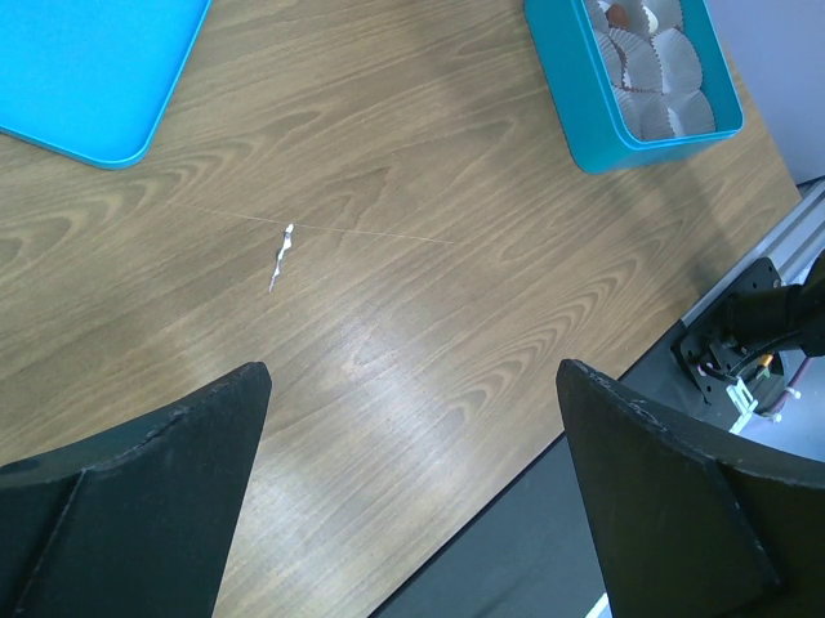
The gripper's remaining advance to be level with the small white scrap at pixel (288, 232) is 0.179 m.
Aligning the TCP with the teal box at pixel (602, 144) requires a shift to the right.
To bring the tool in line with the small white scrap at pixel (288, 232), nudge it left.
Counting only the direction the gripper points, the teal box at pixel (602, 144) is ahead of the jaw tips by 0.311 m.
